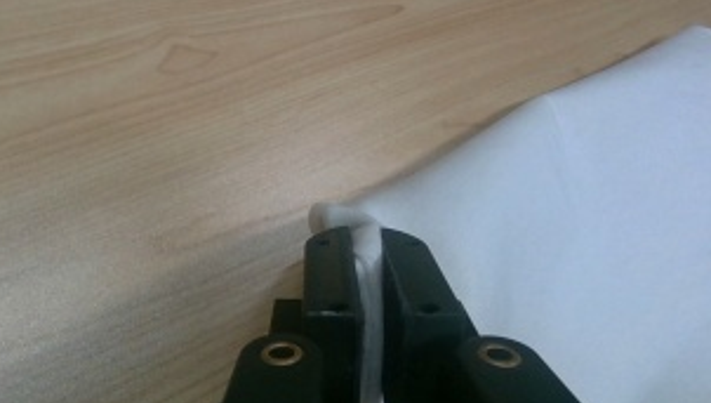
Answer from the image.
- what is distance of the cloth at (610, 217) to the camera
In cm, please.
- 20.0 cm, roughly.
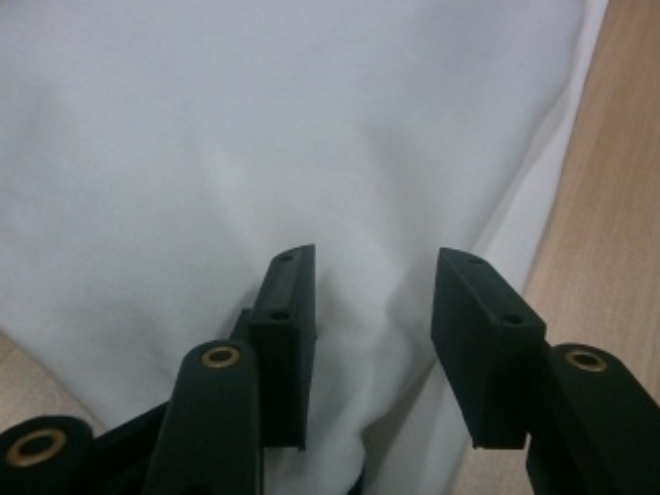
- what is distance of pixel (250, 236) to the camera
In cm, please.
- 10.6 cm, roughly.
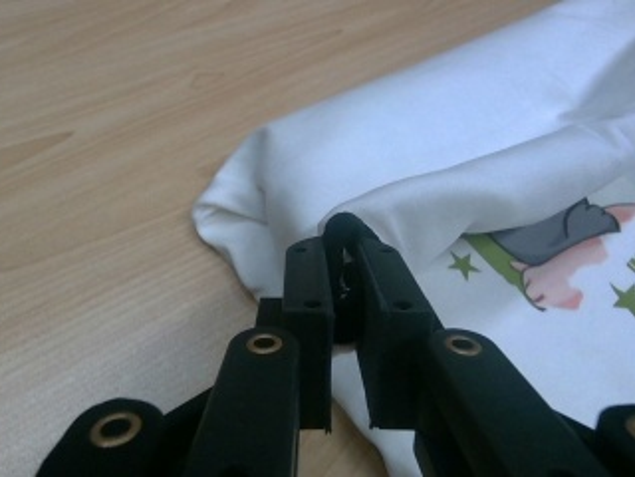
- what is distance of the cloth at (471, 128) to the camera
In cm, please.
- 19.1 cm, roughly.
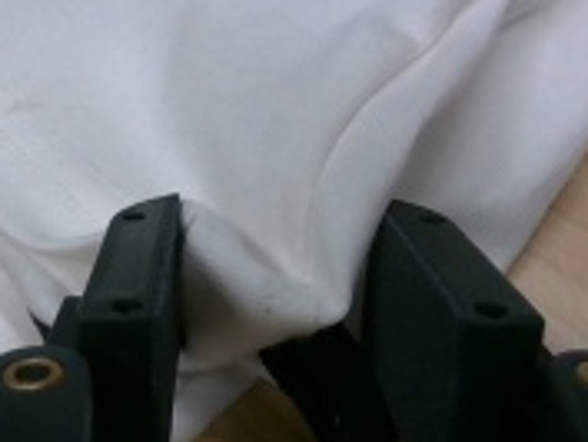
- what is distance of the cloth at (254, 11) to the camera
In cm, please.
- 13.3 cm, roughly.
